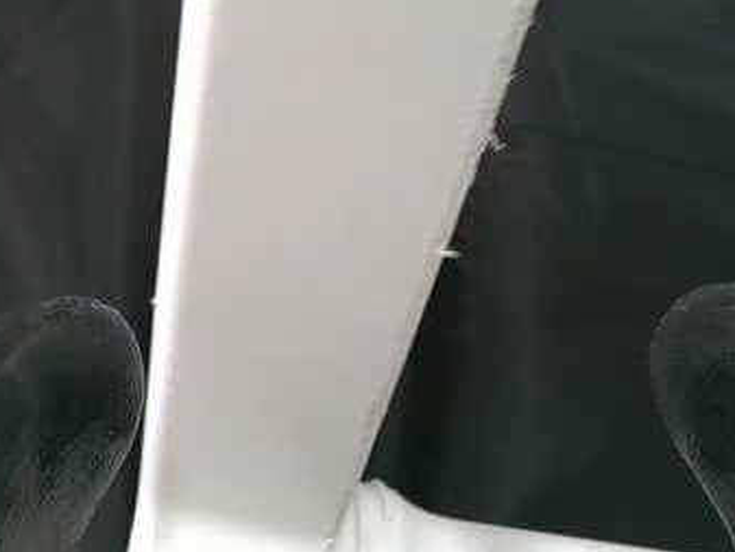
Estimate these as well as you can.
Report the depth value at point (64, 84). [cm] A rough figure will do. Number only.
34
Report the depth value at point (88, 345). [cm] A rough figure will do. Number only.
9
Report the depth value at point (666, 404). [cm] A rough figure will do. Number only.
11
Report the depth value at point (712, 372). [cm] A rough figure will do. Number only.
9
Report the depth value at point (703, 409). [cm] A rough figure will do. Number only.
10
